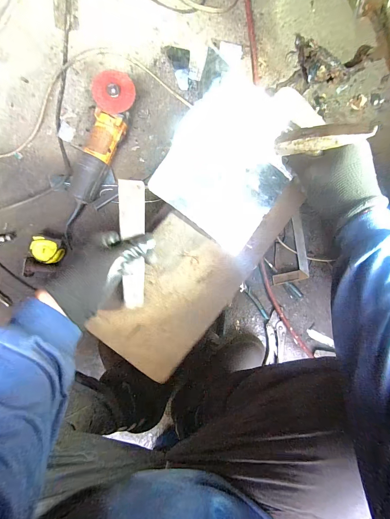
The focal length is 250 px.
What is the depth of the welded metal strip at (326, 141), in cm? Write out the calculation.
Opposite edges: (274, 144), (377, 131)
Real size ≈ 12.4 cm
Size in pixels = √((377 - 274)² + (144 - 131)²) = 104 px
Distance from the camera = focal length × real size / size in pixels = 250 × 12.4 / 104 = 29.8 cm
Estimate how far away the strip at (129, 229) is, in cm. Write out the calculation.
Opposite edges: (130, 180), (130, 309)
Real size ≈ 18.1 cm
Size in pixels = 309 - 180 = 129 px
Distance from the camera = focal length × real size / size in pixels = 250 × 18.1 / 129 = 35.1 cm
